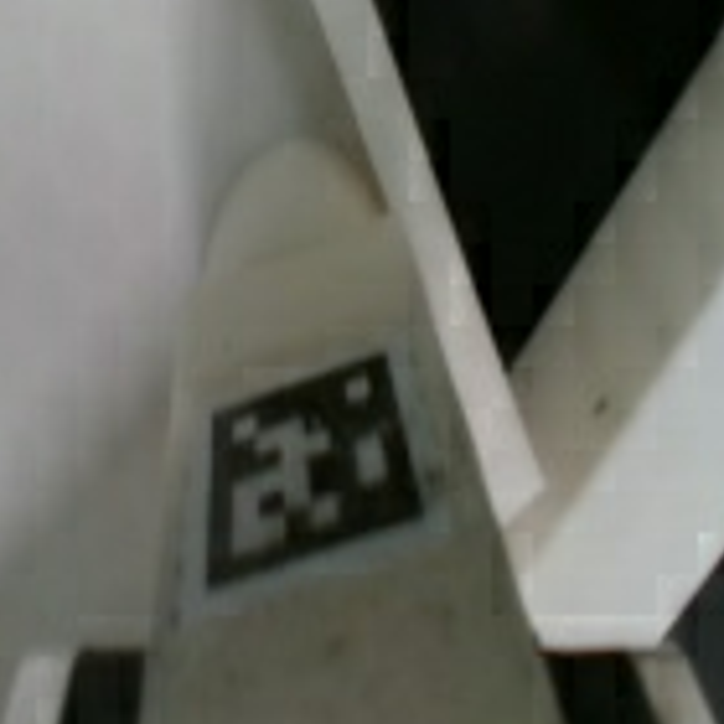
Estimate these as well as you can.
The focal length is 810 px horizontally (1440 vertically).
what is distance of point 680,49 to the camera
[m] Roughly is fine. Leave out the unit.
0.13
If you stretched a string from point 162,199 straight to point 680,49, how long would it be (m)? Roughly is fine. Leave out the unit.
0.08
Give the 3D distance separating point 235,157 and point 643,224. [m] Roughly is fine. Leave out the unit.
0.06
